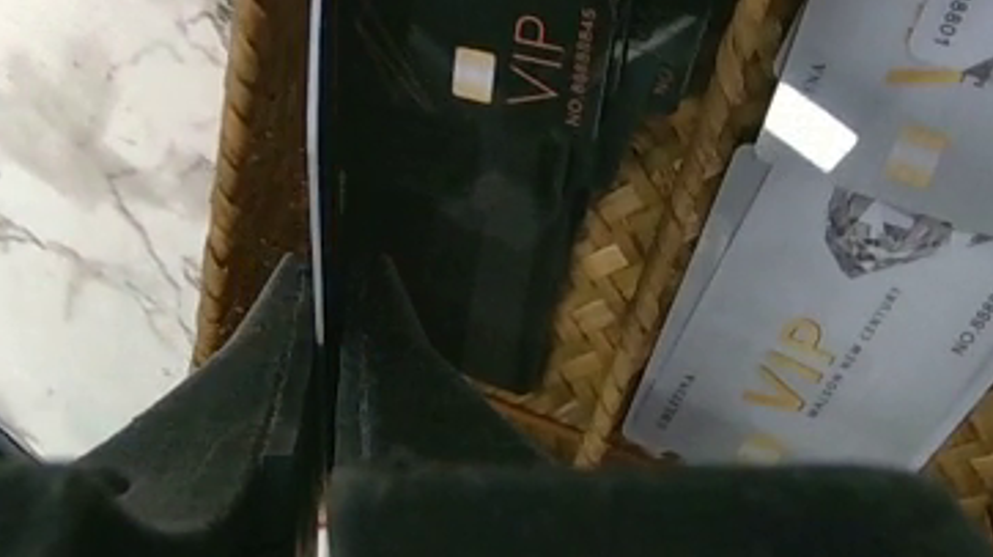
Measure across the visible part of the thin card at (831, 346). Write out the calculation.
Physical size ≈ 5.5 cm
Endpoints: (701, 297), (960, 394)
Apparent size = √((960 - 701)² + (394 - 297)²) = 277 px
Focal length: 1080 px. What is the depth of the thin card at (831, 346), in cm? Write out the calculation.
Depth = focal length · physical size / apparent size = 1080 · 5.5 / 277 = 21.4 cm
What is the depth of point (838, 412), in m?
0.234
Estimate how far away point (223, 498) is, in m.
0.068
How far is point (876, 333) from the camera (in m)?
0.222
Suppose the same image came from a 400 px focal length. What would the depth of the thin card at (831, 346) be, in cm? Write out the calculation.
Depth = focal length · physical size / apparent size = 400 · 5.5 / 277 = 7.9 cm
